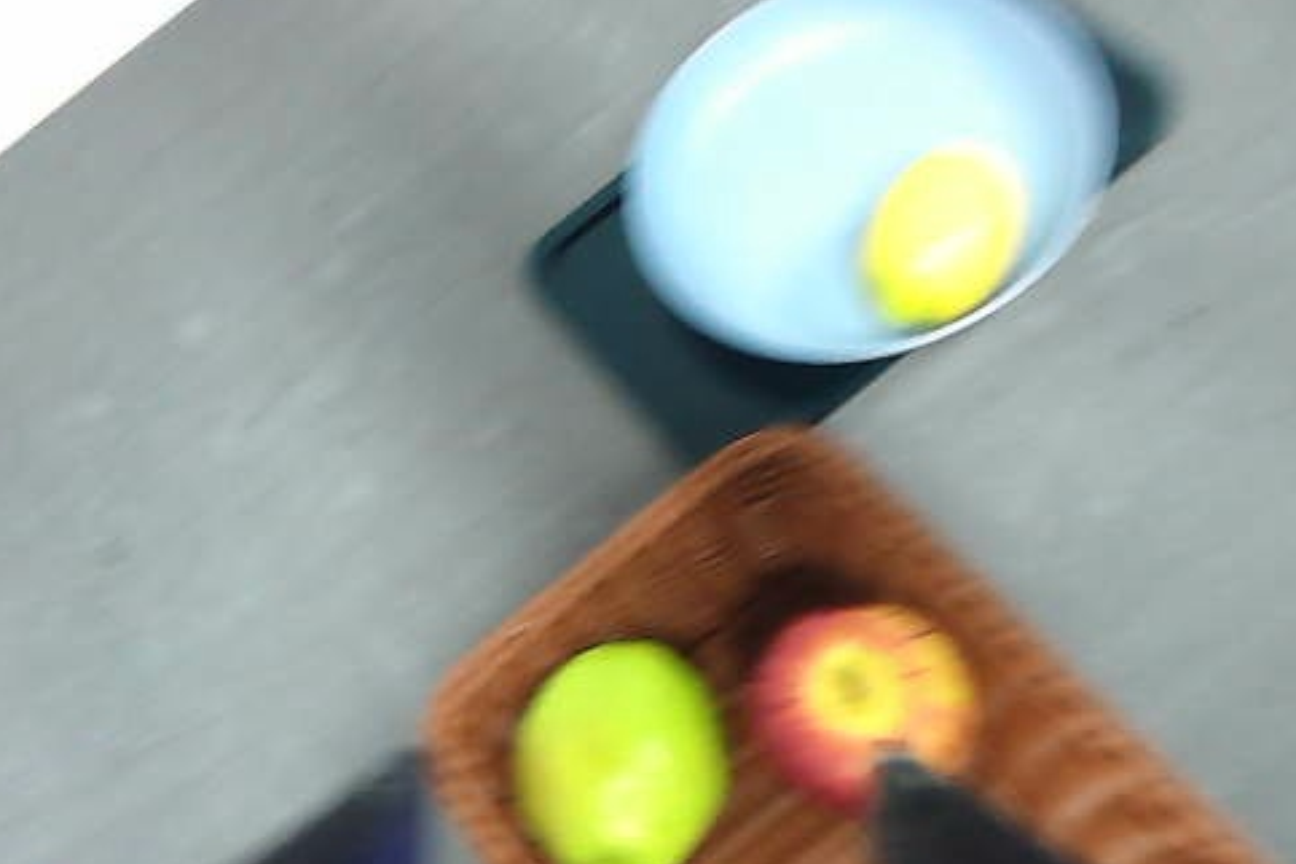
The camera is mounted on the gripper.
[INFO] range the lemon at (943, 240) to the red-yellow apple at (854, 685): 0.192 m
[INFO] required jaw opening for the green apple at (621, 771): 0.077 m
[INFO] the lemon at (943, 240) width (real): 0.076 m
